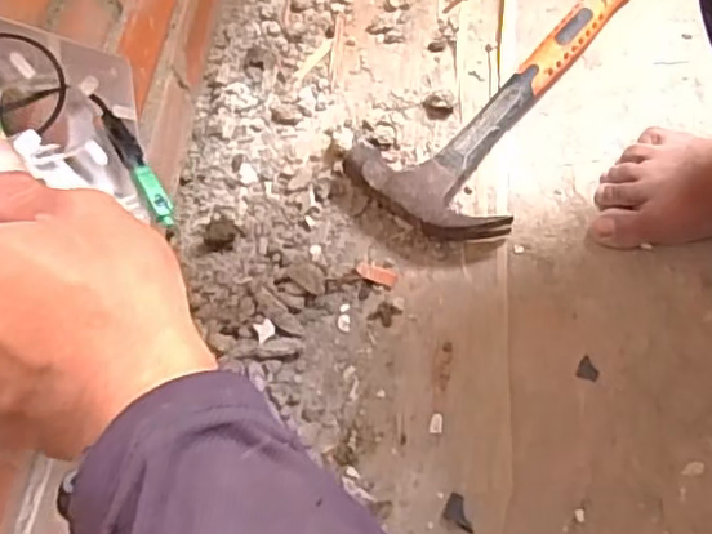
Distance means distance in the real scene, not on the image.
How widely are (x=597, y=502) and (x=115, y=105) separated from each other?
375 mm

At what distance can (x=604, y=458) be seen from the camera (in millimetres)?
504

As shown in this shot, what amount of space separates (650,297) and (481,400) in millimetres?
145

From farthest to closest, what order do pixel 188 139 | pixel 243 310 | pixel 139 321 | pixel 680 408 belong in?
pixel 188 139 → pixel 243 310 → pixel 680 408 → pixel 139 321

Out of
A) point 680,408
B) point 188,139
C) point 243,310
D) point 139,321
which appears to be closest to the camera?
point 139,321

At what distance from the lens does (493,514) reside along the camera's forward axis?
0.506 meters

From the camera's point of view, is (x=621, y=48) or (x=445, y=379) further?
(x=621, y=48)

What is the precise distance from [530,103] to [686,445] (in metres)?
0.276

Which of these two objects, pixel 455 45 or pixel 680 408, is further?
pixel 455 45

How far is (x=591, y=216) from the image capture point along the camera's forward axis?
0.559 meters

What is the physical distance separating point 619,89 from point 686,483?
305 mm

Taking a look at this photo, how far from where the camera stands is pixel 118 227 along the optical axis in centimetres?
26.8

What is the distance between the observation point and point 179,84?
60.1cm

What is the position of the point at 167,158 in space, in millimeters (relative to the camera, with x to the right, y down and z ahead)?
(-136, -86, 588)

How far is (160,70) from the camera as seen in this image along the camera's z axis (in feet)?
1.860

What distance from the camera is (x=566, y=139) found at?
1.906 ft

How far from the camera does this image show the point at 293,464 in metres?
0.238

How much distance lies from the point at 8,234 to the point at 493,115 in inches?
15.56

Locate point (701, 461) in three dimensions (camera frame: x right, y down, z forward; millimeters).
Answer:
(233, 129, 498)

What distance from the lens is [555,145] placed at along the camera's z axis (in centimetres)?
58.1

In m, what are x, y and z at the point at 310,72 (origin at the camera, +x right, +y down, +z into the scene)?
(-0.036, -0.165, 0.627)

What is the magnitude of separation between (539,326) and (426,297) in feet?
0.278

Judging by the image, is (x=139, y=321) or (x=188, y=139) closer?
(x=139, y=321)
